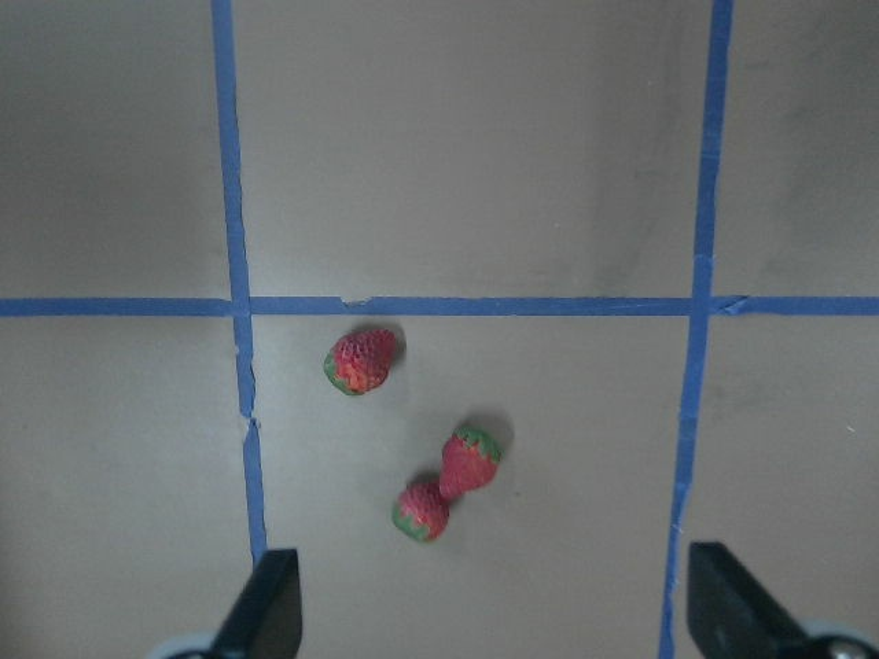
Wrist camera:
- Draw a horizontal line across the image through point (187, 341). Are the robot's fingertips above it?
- no
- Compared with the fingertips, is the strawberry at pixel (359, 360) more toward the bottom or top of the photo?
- top
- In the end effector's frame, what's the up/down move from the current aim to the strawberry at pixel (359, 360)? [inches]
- 1.1 inches up
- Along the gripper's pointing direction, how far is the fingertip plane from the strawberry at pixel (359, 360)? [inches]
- around 6.3 inches
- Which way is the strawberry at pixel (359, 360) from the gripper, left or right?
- left
